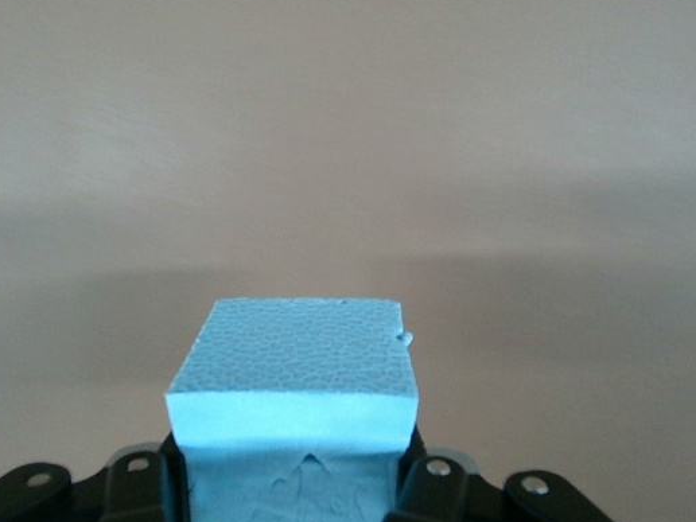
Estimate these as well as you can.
Would you say point (264,393) or point (98,205) is farther from the camera? -> Point (98,205)
What's the camera's distance to the blue block at (292,366)? Use cm. -> 13.1 cm
What is the depth value of point (248,4)? Use cm. -> 32.3 cm
Let me know the depth of point (108,392). Use cm. -> 36.4 cm
What's the camera's distance to point (603,448)? Use cm. -> 37.1 cm
Checking: how far is point (199,380) from my camera right now? Use cm. -> 12.5 cm
